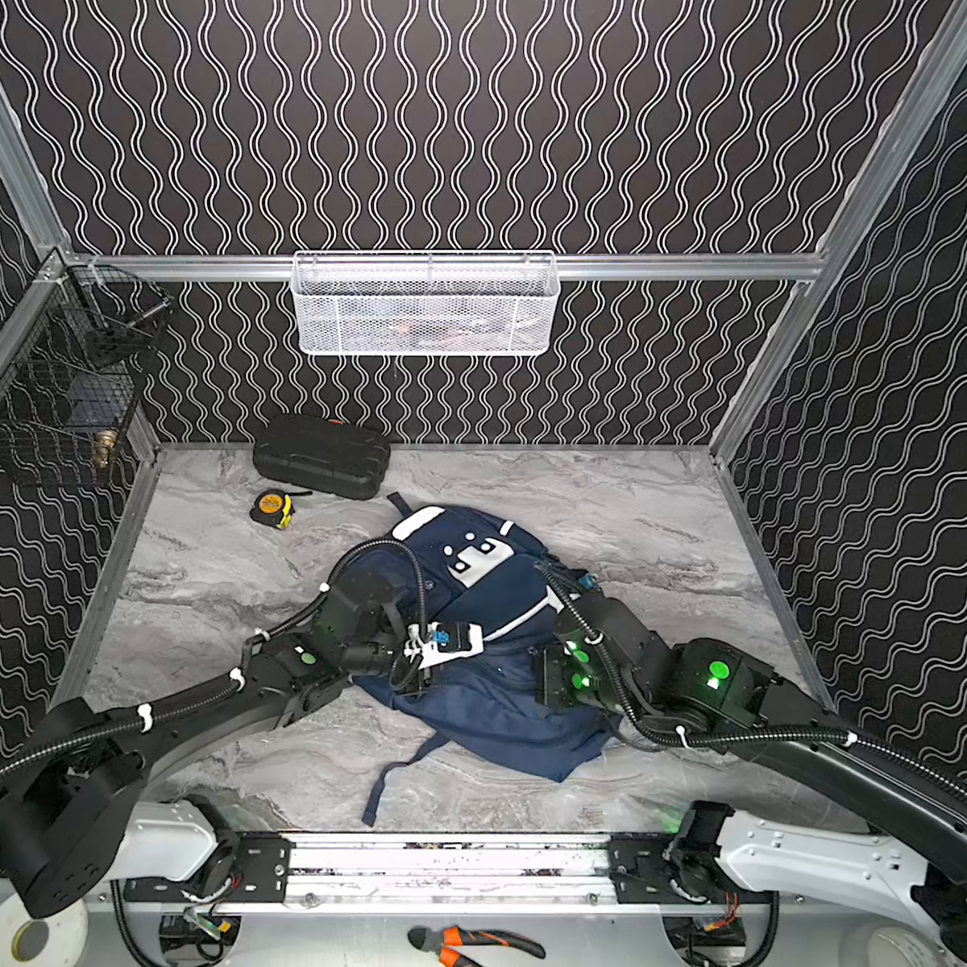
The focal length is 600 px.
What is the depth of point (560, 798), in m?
0.816
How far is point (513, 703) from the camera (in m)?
0.753
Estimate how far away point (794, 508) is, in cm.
102.9
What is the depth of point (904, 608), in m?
0.794
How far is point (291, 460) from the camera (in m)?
1.123
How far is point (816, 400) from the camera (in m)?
0.977
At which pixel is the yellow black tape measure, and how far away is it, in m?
(275, 508), 1.089 m
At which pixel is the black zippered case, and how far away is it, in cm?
(350, 458), 112.6 cm
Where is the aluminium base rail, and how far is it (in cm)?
(648, 870), 75.3 cm
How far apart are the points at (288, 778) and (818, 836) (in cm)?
61.4
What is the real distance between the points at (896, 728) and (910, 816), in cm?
49.8
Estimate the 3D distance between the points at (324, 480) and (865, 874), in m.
0.882
